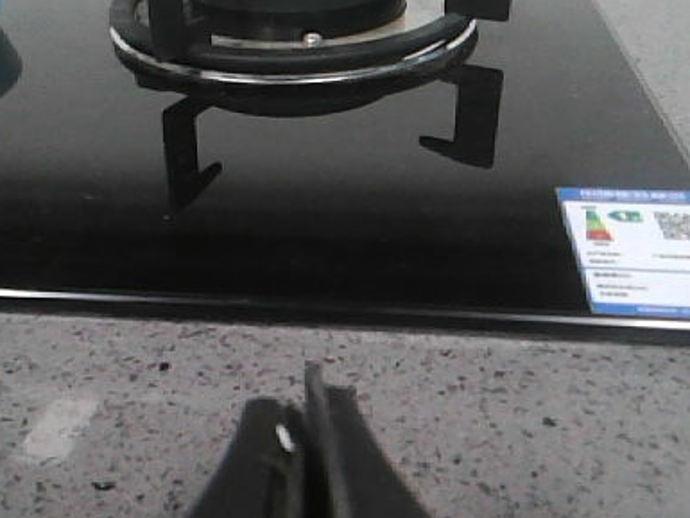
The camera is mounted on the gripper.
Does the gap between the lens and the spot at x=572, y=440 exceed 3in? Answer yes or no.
yes
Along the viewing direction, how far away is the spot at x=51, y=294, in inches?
9.3in
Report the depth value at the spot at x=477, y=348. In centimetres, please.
22.8cm
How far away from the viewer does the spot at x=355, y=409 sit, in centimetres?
11.0cm
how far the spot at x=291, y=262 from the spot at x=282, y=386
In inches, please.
1.8in
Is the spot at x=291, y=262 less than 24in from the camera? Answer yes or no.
yes
